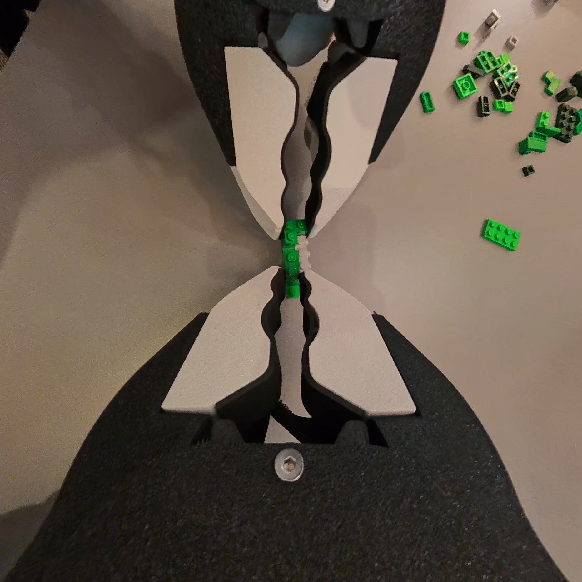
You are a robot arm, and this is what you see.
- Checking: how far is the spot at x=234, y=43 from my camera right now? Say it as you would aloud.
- nine centimetres
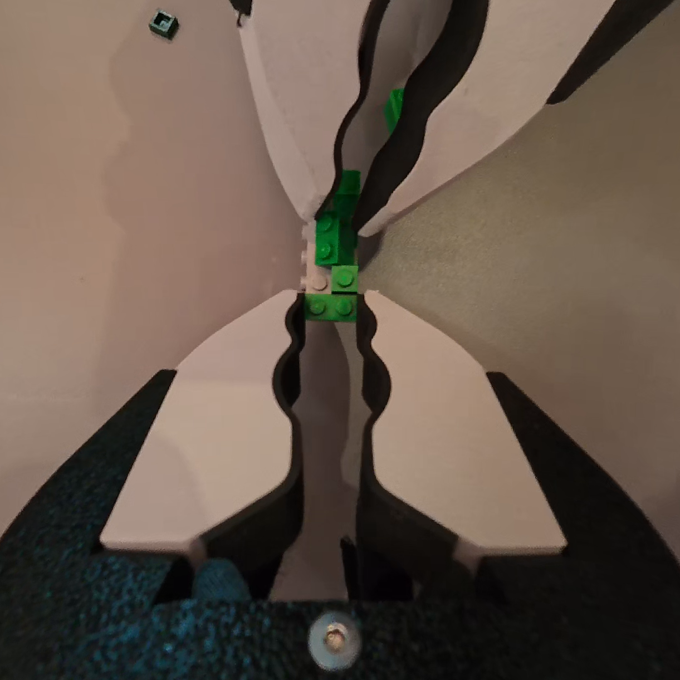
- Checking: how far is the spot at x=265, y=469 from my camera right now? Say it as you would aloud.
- seven centimetres
